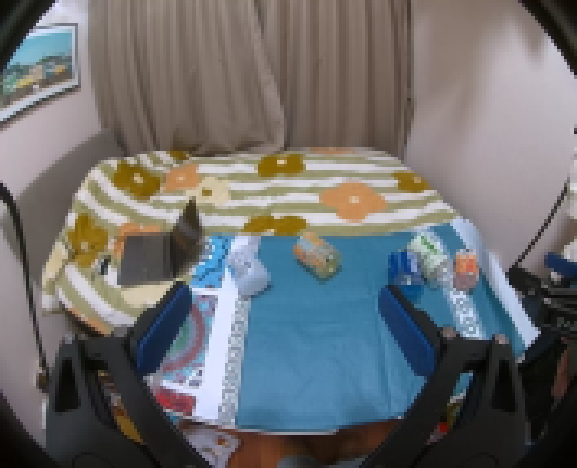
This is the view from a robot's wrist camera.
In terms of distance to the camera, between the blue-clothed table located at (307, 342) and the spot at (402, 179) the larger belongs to the spot at (402, 179).
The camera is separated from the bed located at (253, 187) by 104.0cm.
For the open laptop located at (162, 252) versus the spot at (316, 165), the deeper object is the spot at (316, 165).
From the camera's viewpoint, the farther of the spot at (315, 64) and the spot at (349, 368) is the spot at (315, 64).
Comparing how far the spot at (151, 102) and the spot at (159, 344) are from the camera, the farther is the spot at (151, 102).
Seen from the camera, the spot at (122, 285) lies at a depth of 58.2cm.
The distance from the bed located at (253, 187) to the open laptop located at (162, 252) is 51.0cm.
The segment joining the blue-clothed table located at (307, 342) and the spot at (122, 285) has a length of 65.4cm.
